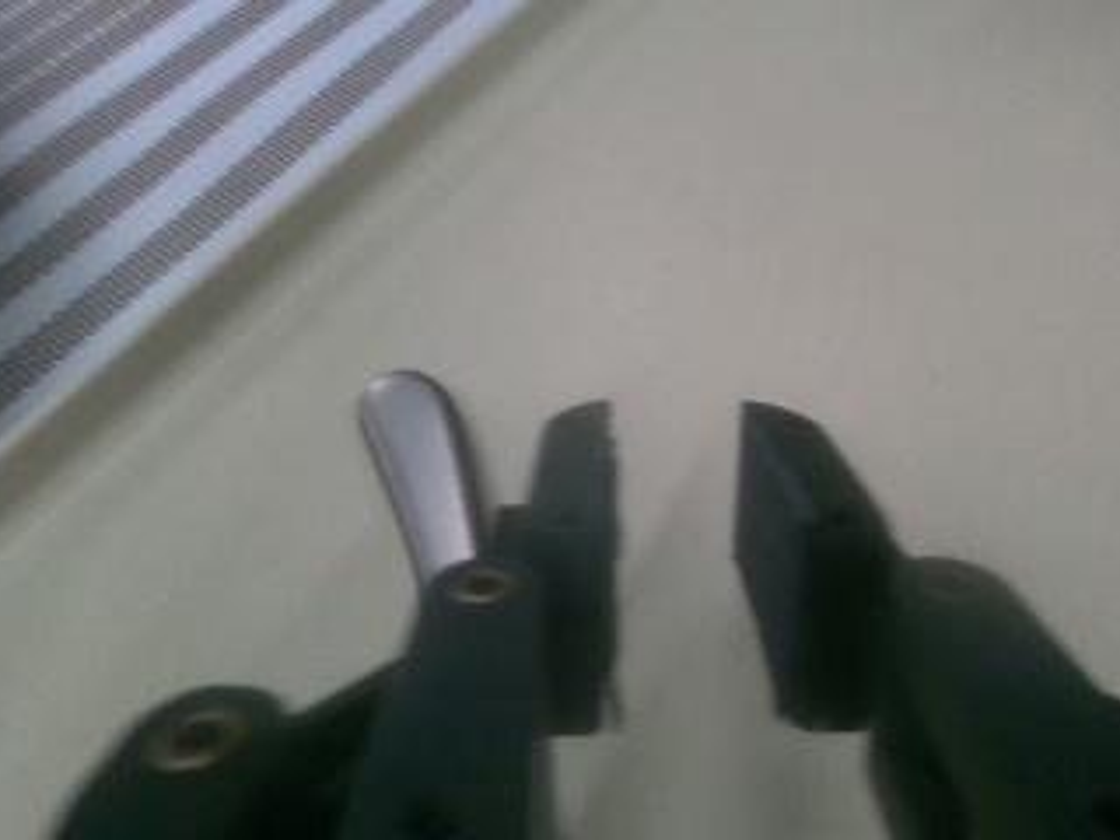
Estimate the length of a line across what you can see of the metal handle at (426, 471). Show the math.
True span ≈ 1.8 cm
Edge pixels: (381, 488), (470, 455)
Span in the image = √((470 − 381)² + (488 − 455)²) = 95 px
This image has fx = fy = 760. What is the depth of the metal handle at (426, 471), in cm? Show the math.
Distance = focal length × true span / span in the image = 760 × 1.8 / 95 = 14.4 cm
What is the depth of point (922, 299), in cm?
16.6
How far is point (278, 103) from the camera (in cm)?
19.0
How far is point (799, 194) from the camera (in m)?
0.178
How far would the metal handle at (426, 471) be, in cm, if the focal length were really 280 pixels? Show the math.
Distance = focal length × true span / span in the image = 280 × 1.8 / 95 = 5.3 cm
